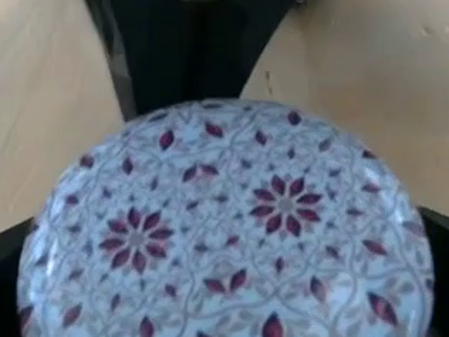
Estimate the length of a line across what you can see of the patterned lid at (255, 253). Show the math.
True size: about 6.8 cm
Endpoints: (23, 253), (429, 253)
Apparent size = 429 - 23 = 406 px
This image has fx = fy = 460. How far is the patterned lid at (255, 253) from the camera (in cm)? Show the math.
Depth = focal length * true size / apparent size = 460 * 6.8 / 406 = 7.7 cm
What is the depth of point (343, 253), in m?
0.073
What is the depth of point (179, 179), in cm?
8.3
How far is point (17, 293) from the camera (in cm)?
7.5
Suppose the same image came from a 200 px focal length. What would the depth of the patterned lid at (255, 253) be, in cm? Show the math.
Depth = focal length * true size / apparent size = 200 * 6.8 / 406 = 3.3 cm
